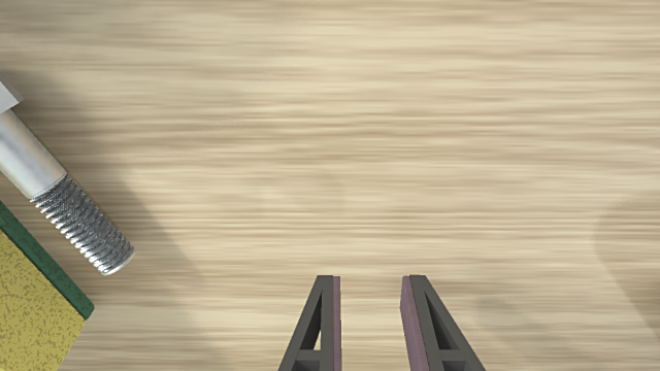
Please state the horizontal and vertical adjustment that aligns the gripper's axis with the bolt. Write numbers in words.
Left by nine centimetres, up by three centimetres.
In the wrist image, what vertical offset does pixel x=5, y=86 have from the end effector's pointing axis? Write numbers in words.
Up by six centimetres.
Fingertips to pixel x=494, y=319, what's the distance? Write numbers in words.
Six centimetres.
